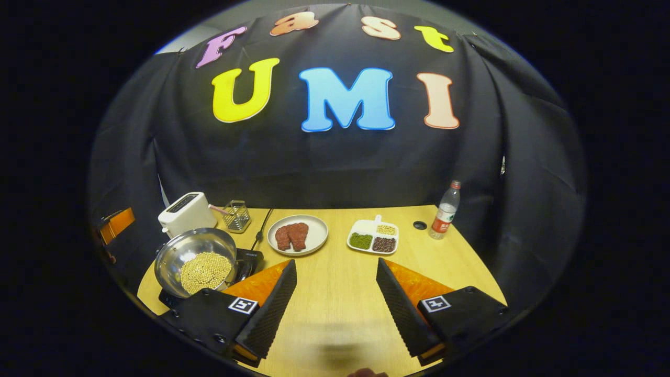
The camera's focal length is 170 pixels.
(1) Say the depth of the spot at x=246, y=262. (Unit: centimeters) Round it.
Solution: About 36 cm.
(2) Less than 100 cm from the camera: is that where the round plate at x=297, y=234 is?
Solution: yes
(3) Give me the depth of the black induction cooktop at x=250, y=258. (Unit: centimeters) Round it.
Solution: About 37 cm from the camera.
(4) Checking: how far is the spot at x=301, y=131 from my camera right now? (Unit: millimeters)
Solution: About 570 mm from the camera.
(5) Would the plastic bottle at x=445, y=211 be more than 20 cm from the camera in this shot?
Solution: yes
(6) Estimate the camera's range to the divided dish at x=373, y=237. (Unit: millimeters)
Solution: Somewhere near 510 mm.
